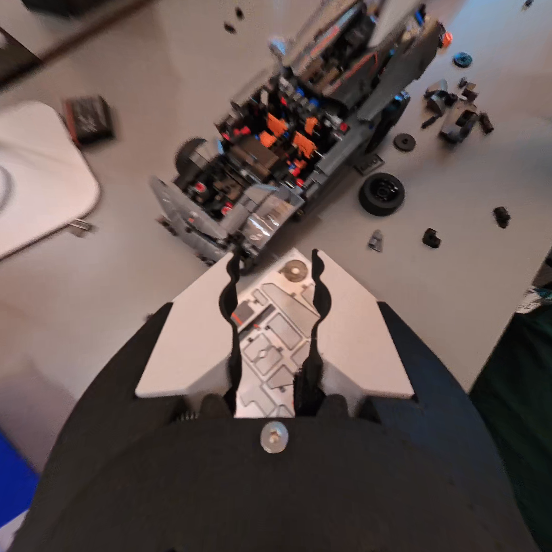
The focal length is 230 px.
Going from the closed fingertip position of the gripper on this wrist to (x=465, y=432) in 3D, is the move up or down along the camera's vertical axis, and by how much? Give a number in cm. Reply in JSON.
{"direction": "down", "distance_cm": 5.1}

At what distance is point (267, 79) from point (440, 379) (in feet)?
0.853

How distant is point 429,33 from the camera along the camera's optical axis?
19.9cm

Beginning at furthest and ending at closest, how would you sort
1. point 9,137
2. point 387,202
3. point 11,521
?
point 9,137 → point 387,202 → point 11,521

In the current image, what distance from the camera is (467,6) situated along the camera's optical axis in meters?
0.340

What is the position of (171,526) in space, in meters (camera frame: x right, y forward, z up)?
(-0.017, 0.038, -0.041)

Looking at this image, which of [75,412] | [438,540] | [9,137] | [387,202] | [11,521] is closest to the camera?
[438,540]

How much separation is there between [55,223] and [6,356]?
12.3 cm

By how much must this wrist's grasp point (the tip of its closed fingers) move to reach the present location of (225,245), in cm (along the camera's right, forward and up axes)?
(-4.3, 4.4, 1.0)

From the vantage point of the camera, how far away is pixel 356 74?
0.197 meters

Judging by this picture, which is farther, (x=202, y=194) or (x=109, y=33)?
(x=109, y=33)

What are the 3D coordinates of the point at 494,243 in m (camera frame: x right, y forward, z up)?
(0.223, 0.236, 0.033)

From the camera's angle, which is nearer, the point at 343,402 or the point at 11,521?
the point at 343,402

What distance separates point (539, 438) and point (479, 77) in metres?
0.434

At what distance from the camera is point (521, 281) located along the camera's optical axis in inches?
8.88

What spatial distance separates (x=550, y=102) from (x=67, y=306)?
1.947 ft

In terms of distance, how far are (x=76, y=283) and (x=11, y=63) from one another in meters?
0.312

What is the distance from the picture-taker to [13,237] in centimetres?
22.1

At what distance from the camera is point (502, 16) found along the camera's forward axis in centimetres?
33.5

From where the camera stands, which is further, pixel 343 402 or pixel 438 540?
pixel 343 402

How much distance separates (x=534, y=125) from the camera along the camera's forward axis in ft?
0.920

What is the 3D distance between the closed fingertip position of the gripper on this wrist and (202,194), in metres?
0.095

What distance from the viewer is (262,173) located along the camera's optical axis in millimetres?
200

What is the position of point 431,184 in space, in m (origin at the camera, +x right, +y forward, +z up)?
(0.171, 0.254, 0.100)

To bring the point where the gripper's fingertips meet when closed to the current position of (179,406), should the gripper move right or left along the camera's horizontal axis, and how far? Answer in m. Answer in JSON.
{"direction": "left", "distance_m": 0.025}

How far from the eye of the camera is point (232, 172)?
205 millimetres

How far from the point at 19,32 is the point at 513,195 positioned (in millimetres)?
637
